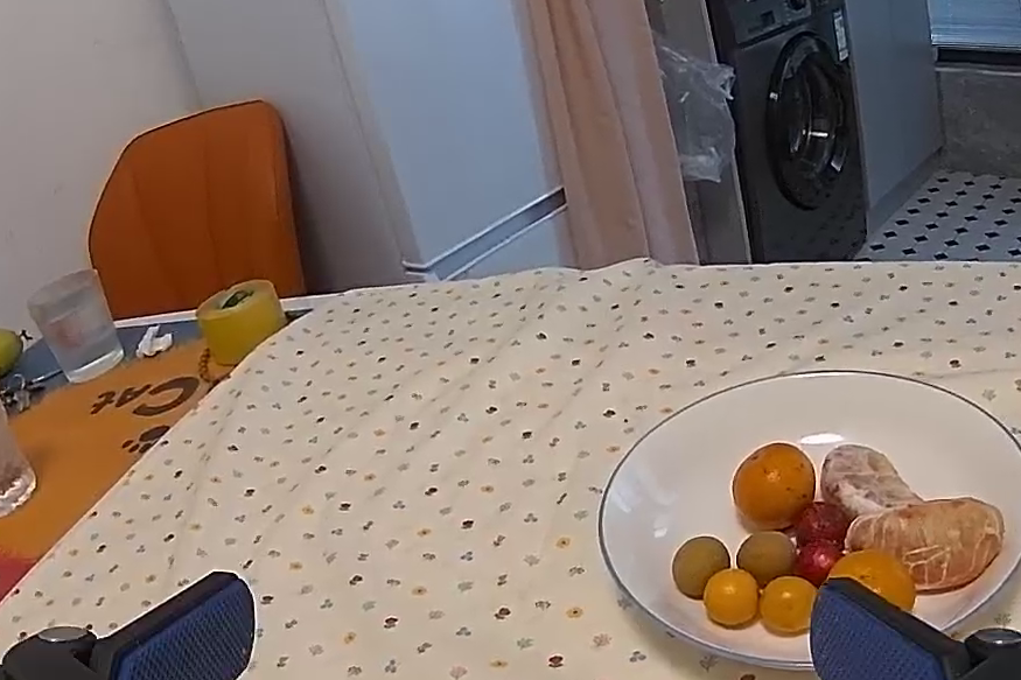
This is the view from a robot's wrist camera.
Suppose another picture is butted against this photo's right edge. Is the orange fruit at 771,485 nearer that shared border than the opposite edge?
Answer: yes
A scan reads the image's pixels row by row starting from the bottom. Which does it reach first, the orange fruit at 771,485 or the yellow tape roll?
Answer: the orange fruit
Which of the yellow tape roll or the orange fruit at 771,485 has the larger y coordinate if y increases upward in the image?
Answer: the yellow tape roll
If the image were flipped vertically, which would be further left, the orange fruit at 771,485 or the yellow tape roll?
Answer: the yellow tape roll
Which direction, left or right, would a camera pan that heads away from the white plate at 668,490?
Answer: left
